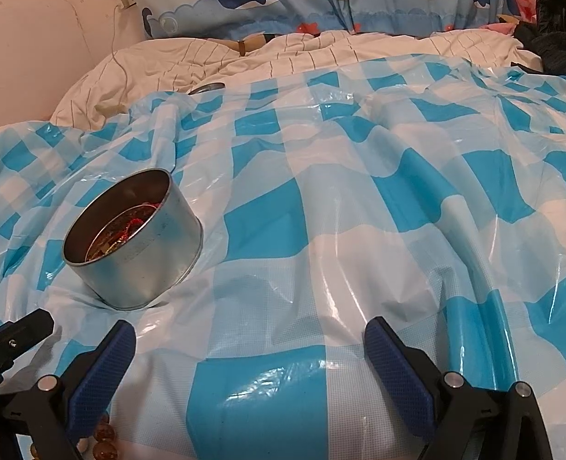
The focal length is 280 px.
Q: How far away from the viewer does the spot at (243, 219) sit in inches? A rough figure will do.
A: 7
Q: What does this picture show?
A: A round metal container sits on a wrinkled blue and white checked plastic sheet, with dark gripper fingers in the foreground.
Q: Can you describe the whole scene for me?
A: A shiny, crumpled blue and white checked sheet covers most of the view, with a silvery metal container holding something reddish on the left. Cream-coloured fabric and a bluish patterned cloth lie behind it. Dark gripper fingers reach in from the bottom, and a few brown beads show near the lower left corner.
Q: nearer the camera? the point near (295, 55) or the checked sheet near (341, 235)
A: checked sheet
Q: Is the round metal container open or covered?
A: Open at the top
